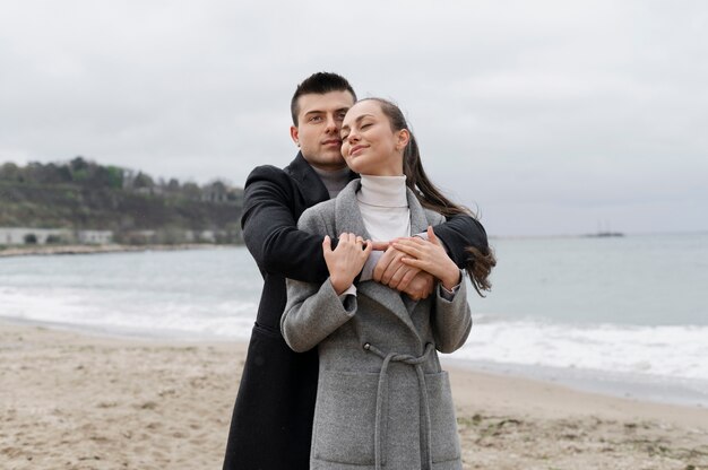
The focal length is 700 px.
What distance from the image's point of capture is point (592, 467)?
520 centimetres

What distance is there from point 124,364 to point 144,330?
609cm

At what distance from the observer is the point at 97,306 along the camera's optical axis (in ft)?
66.1

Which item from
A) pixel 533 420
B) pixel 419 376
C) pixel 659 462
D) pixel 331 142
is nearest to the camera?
pixel 419 376

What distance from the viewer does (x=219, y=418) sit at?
20.8 feet

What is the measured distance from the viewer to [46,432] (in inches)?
211

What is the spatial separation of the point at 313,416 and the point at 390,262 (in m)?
0.50

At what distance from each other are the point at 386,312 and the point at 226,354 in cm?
911

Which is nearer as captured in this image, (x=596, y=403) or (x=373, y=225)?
(x=373, y=225)

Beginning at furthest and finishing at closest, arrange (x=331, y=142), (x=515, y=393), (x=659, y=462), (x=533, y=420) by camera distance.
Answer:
1. (x=515, y=393)
2. (x=533, y=420)
3. (x=659, y=462)
4. (x=331, y=142)

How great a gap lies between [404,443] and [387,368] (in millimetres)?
181

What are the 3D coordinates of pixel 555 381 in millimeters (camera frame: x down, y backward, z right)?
(1848, -8859, 2547)

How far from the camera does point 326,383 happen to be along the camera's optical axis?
1.75 meters

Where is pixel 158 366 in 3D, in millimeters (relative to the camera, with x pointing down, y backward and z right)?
(1652, -8805, -2446)

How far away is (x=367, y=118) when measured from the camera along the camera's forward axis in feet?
6.06

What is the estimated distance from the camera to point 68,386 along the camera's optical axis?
729cm

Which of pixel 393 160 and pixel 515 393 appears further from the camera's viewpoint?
pixel 515 393

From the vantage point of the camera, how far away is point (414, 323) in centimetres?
178

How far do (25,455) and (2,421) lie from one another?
3.43ft

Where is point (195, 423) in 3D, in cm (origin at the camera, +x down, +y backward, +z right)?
(165, -614, -139)

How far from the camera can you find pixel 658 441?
598 centimetres

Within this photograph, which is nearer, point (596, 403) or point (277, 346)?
point (277, 346)

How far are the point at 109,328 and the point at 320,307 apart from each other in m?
14.5
